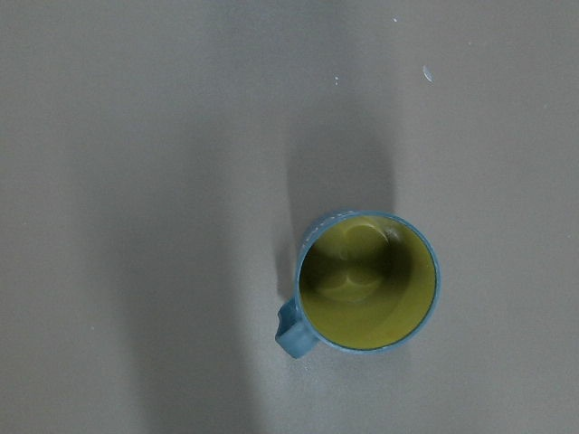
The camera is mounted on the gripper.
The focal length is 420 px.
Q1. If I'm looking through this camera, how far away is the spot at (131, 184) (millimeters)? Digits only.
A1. 330

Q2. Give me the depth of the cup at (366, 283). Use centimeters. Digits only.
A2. 34

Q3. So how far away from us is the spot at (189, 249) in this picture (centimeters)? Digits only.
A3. 33

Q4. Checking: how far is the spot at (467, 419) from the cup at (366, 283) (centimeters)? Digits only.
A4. 14

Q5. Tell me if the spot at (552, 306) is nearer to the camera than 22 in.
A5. yes

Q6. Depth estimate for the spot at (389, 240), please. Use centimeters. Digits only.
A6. 33

